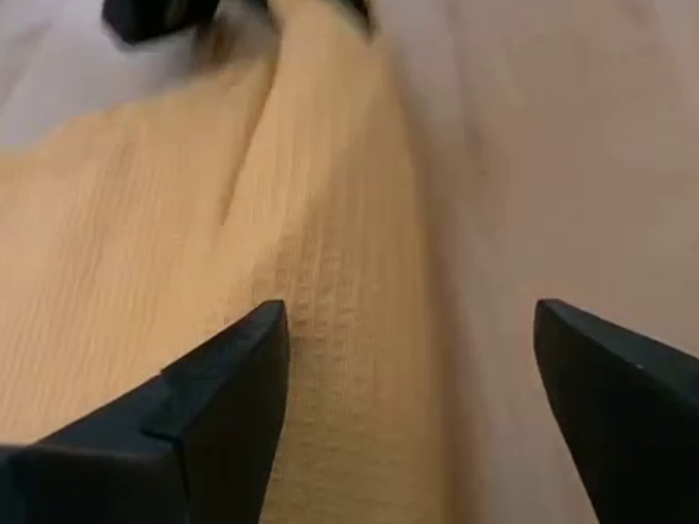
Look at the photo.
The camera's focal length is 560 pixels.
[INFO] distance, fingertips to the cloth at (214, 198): 0.129 metres
